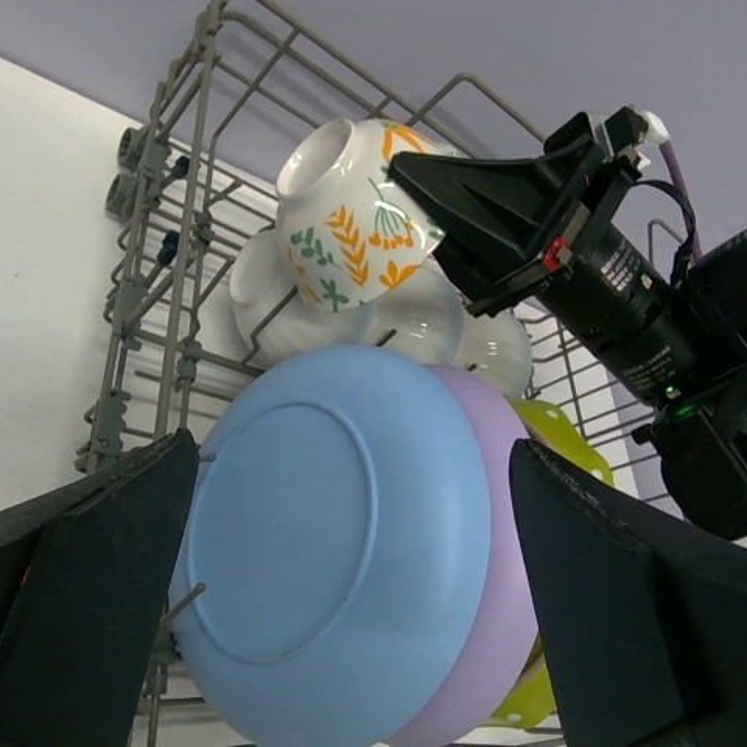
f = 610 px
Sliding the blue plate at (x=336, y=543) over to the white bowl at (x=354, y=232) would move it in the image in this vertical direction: up.
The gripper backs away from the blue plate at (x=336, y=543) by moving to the right.
